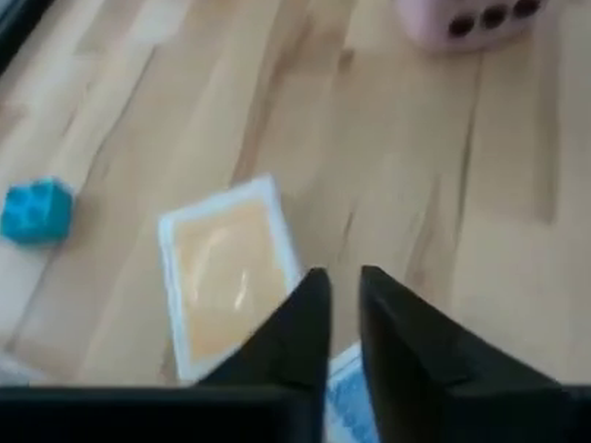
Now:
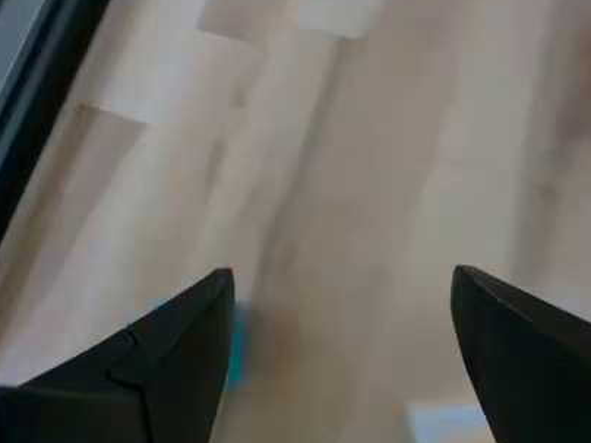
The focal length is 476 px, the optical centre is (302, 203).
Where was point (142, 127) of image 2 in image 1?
[28, 109]
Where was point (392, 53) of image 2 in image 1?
[185, 47]
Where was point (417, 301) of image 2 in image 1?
[184, 174]
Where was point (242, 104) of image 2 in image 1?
[92, 87]
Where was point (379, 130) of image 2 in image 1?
[172, 87]
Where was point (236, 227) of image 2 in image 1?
[77, 153]
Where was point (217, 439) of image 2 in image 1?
[43, 281]
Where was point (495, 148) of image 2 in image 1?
[238, 85]
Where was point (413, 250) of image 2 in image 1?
[184, 147]
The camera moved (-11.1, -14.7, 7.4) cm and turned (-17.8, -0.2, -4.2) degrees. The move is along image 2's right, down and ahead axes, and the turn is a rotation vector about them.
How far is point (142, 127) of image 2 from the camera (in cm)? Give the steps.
Same point in image 1: (28, 109)
Lens distortion: small
Corrected for the turn = (28, 109) rotated by (17.8, 0.2, 4.2) degrees = (9, -84)
Shift in y = -84 - 127 = -211 px
Pixels from centre = -84 - 203 = -287 px
Depth = (focal length * move down - pixels from centre * move ahead) / shift = (476 * (-14.7) - (-287) * 7.4) / (-211) = (-6997.2 - (-2123.8)) / (-211) = -4873.4 / (-211) = 23.1 cm
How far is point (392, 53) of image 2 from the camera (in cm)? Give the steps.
Same point in image 1: (185, 47)
Lens distortion: small
Corrected for the turn = (185, 47) rotated by (17.8, 0.2, 4.2) degrees = (186, -152)
Shift in x = 186 - 392 = -206 px
Pixels from centre = 186 - 302 = -116 px
Depth = (focal length * move right - pixels from centre * move ahead) / shift = (476 * (-11.1) - (-116) * 7.4) / (-206) = (-5283.6 - (-858.4)) / (-206) = -4425.2 / (-206) = 21.5 cm
